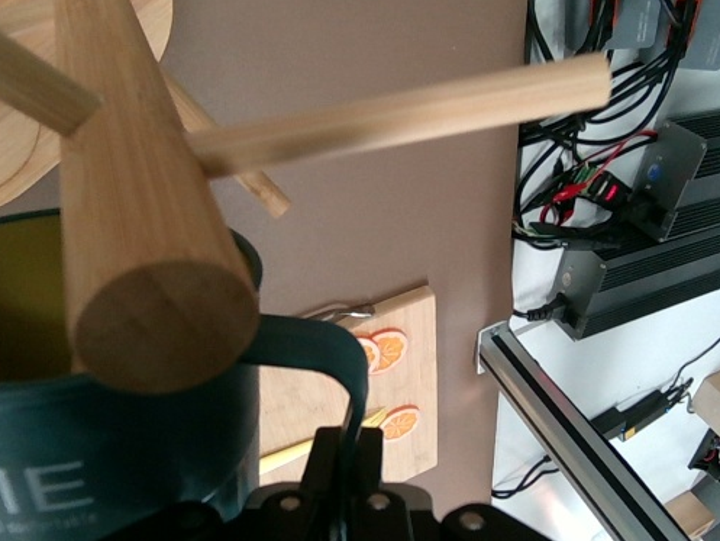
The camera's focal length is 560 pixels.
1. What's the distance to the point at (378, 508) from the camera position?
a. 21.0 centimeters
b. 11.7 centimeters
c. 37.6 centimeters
b
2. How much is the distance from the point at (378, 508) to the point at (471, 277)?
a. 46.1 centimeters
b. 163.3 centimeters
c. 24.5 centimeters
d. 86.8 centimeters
a
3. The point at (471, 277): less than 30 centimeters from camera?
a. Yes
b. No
b
